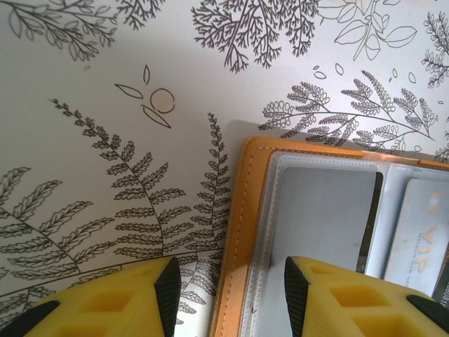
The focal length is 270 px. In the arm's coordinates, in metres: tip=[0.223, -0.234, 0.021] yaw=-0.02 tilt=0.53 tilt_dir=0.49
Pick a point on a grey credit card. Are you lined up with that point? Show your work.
Grey credit card: at (323, 211)
Where the gripper would land: (229, 265)
Error right in the picture ≈ 0.040 m
Error up in the picture ≈ 0.015 m
Picture right, in the arm's axes = (cos(yaw), sin(yaw)) = (cos(-0.02), sin(-0.02)) = (1.000, -0.020)
Picture up, in the arm's axes = (-sin(yaw), cos(yaw)) = (0.020, 1.000)
Move = error right * picture right + error up * picture up = 0.040 * (1.000, -0.020) + 0.015 * (0.020, 1.000) = (0.040, 0.014) m
Goal = tip + move = (0.223, -0.234) + (0.040, 0.014) = (0.263, -0.220) m
Length of the move = sqrt(0.040^2 + 0.014^2) = 0.042 m
Lined up (within 0.02 m)? 0.042 >= 0.02, so no
